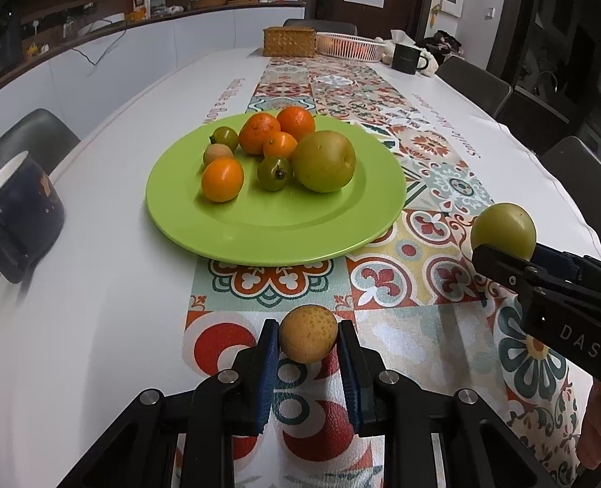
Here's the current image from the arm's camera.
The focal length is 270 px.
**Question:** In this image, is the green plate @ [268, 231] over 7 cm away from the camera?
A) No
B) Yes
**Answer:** B

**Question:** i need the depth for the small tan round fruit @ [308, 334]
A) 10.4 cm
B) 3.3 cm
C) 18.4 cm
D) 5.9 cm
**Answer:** A

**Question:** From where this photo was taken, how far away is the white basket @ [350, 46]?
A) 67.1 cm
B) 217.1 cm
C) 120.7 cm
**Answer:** A

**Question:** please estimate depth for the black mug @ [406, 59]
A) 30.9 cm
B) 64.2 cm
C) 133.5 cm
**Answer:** B

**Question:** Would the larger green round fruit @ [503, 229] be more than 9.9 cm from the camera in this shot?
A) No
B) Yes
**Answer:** B

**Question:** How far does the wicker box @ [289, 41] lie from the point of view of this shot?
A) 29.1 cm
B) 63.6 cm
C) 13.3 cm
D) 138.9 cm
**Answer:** B

